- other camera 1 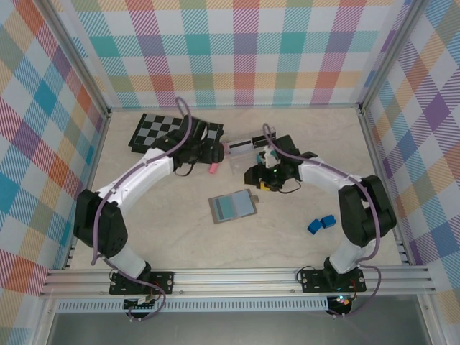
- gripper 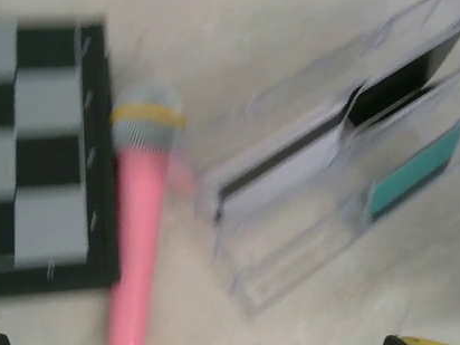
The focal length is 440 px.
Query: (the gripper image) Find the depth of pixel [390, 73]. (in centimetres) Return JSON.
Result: {"answer_cm": 25.7}
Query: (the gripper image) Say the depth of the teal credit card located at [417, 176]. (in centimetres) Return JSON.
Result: {"answer_cm": 31.5}
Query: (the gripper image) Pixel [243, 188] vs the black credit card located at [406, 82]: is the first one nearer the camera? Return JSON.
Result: {"answer": true}
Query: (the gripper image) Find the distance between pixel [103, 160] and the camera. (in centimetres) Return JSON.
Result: {"answer_cm": 26.7}
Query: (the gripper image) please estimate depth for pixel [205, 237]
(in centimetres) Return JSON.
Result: {"answer_cm": 30.4}
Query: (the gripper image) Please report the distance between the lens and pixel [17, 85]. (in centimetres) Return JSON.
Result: {"answer_cm": 27.2}
